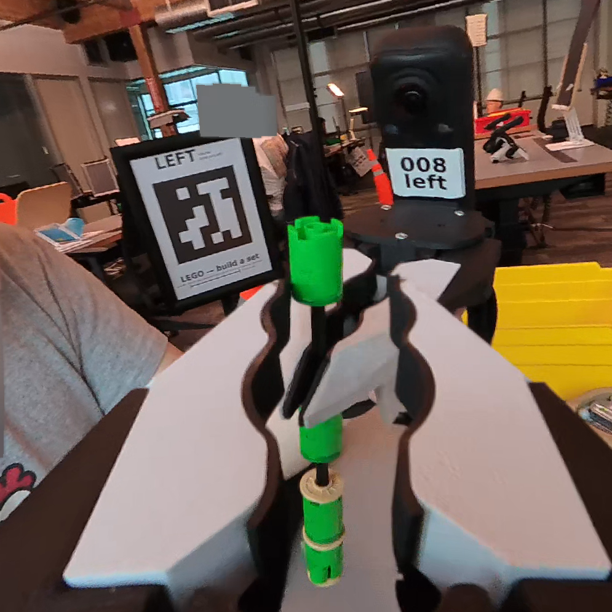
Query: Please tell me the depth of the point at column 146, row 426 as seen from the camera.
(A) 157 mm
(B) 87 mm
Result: B
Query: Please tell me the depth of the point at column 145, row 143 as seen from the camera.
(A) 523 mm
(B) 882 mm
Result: B
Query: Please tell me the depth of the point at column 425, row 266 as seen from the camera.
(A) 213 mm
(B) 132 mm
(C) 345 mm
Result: A
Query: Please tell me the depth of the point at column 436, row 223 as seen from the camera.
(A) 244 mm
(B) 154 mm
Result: A
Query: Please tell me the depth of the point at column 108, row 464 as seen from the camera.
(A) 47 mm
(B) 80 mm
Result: B
